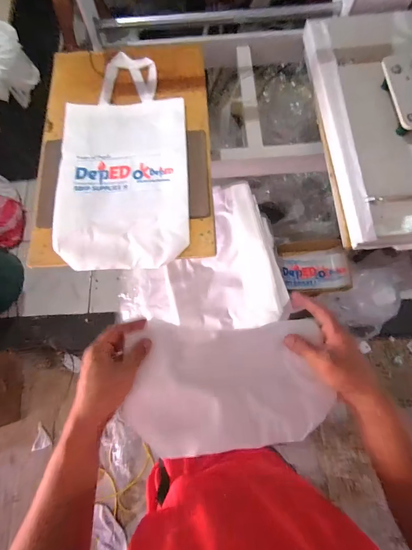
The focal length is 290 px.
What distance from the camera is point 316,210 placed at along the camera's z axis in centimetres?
116.6

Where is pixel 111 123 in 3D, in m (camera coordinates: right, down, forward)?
(-0.226, -0.363, 0.692)

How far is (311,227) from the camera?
3.962 ft

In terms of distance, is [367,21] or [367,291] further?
[367,291]

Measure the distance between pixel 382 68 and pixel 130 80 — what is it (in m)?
0.607

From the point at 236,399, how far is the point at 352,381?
0.148 m

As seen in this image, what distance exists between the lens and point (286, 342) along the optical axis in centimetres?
41.2

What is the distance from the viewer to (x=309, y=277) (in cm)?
102.7

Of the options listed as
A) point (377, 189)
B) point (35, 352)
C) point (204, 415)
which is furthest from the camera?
point (35, 352)

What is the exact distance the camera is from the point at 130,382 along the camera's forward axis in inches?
15.23

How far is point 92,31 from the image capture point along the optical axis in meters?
0.811

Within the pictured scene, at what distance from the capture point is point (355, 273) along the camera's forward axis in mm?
1200

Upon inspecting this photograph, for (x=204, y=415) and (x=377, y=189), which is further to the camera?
(x=377, y=189)

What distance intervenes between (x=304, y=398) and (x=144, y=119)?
0.683 metres

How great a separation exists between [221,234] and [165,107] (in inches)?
13.65

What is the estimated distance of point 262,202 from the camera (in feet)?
3.859

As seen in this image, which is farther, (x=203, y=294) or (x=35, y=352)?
(x=35, y=352)

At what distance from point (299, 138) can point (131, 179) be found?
0.776m

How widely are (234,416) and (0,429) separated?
5.052 feet

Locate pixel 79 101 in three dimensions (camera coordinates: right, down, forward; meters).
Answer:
(-0.329, -0.451, 0.751)

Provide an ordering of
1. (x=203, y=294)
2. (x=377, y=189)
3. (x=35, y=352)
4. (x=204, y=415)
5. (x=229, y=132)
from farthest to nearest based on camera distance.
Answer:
1. (x=35, y=352)
2. (x=229, y=132)
3. (x=203, y=294)
4. (x=377, y=189)
5. (x=204, y=415)

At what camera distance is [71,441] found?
0.337 m

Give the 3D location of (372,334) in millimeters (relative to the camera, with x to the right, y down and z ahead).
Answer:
(756, 272, 1317)
